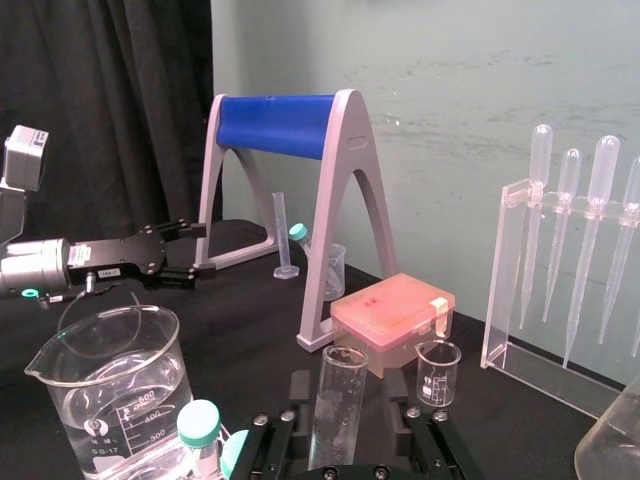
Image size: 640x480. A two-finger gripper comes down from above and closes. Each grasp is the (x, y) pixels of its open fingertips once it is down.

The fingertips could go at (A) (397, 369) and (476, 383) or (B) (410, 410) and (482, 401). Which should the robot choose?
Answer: A

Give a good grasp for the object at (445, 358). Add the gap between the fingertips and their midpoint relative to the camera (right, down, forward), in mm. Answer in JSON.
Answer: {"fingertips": [[402, 372], [470, 382]], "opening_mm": 62, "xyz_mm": [105, 124, 370]}

